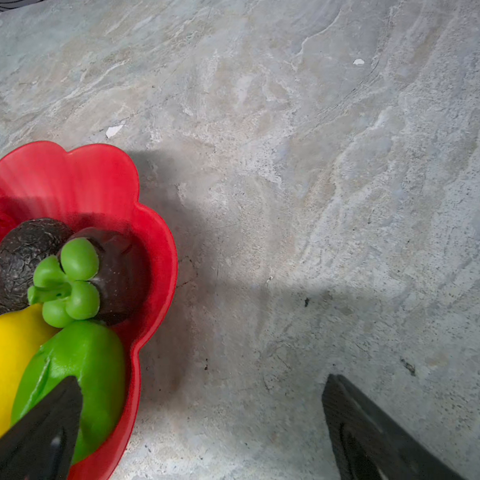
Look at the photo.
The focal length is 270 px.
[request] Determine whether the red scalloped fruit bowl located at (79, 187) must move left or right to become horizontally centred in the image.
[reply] right
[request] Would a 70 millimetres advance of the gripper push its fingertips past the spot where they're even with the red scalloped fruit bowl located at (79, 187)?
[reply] no
